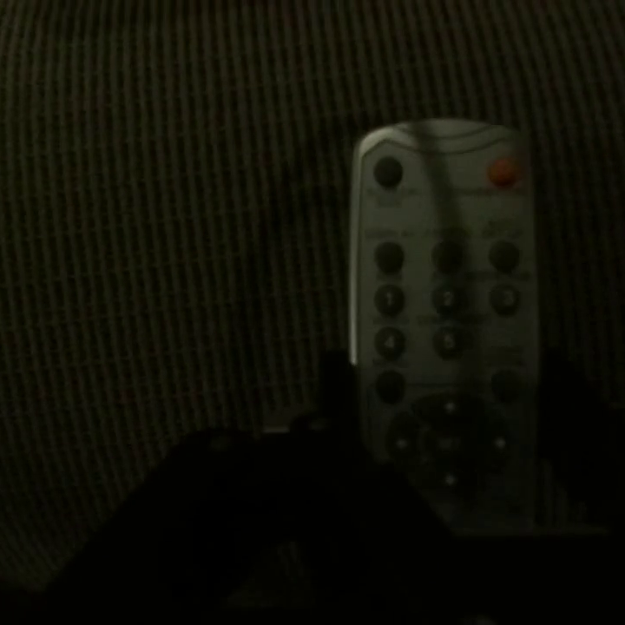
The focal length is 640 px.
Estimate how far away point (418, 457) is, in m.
0.157
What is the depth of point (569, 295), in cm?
20.6
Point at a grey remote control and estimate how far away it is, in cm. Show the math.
Pixel: (442, 280)
Edge pixels: (350, 327), (538, 327)
Apparent span = 538 - 350 = 188 px
True span ~ 4.7 cm
Depth = focal length * true span / apparent span = 640 * 4.7 / 188 = 16.0 cm
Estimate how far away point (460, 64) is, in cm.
21.5
